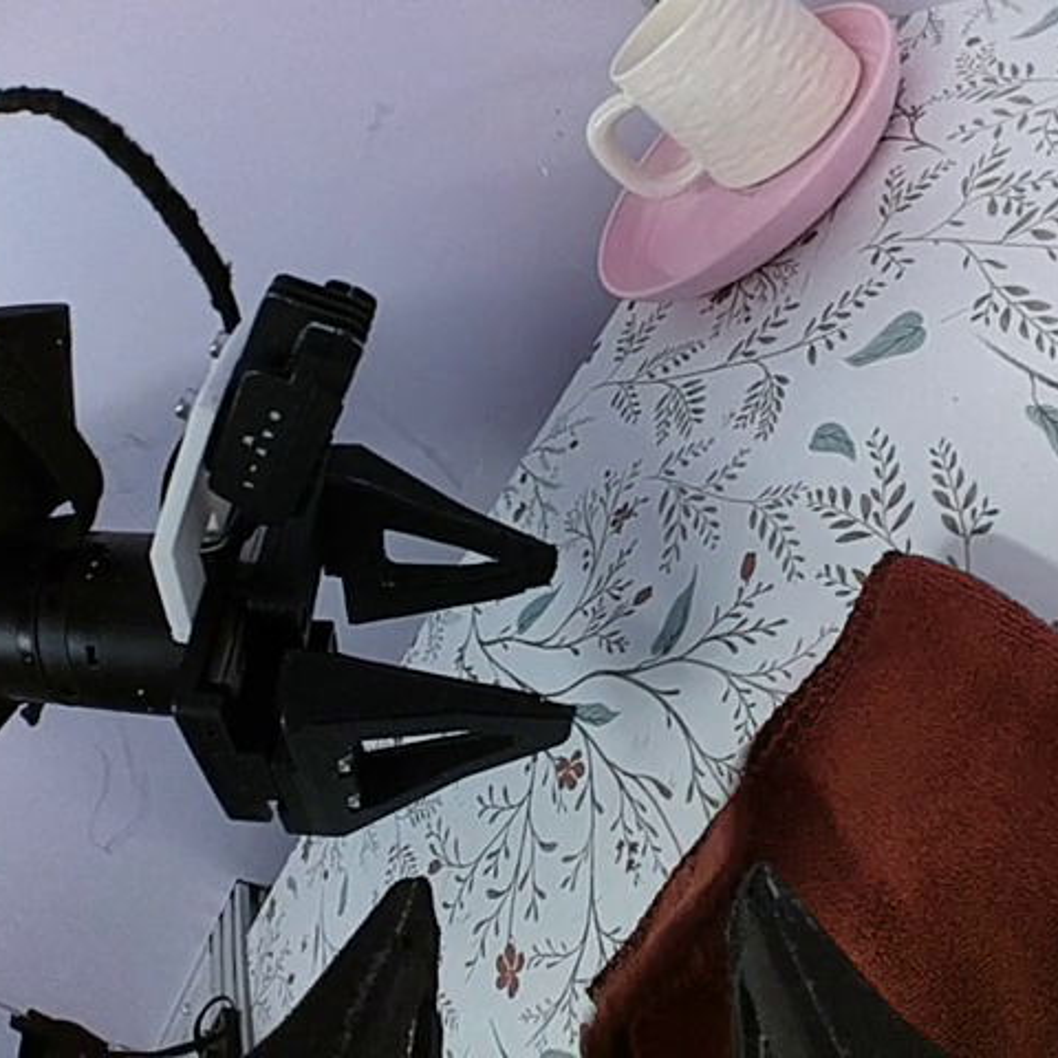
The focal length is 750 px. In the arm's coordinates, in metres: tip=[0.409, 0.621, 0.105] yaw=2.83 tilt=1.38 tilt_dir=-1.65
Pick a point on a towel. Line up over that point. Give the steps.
Towel: at (1028, 838)
Going straight down, the gripper lands at: (875, 958)
Offset right in the image: about 0.038 m
Offset up in the image: about 0.010 m
Image right, in the arm's axes = (cos(yaw), sin(yaw)) = (cos(2.83), sin(2.83)) = (-0.952, 0.307)
Image up, in the arm's axes = (-sin(yaw), cos(yaw)) = (-0.307, -0.952)
Move = offset right * image right + offset up * image up = 0.038 * (-0.952, 0.307) + 0.010 * (-0.307, -0.952) = (-0.039, 0.002) m
Target = tip + move = (0.409, 0.621) + (-0.039, 0.002) = (0.370, 0.623) m
Length of the move = sqrt((-0.039)^2 + 0.002^2) = 0.039 m
Already lined up (within 0.02 m)? 0.039 >= 0.02, so no
